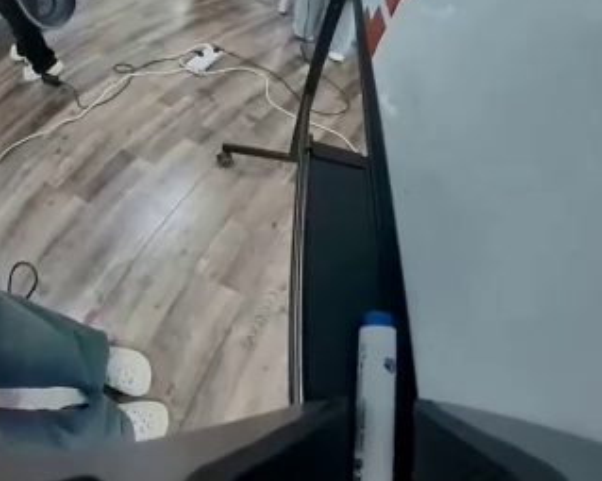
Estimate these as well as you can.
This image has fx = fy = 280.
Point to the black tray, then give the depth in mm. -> (333,251), 147 mm
